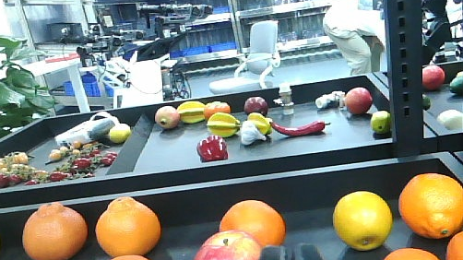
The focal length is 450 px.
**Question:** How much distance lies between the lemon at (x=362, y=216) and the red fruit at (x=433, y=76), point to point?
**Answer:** Best guess: 981 millimetres.

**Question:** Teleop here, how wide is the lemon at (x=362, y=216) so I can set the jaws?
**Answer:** That'd be about 84 millimetres.

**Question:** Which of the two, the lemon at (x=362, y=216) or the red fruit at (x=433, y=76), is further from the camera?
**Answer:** The red fruit is deeper.

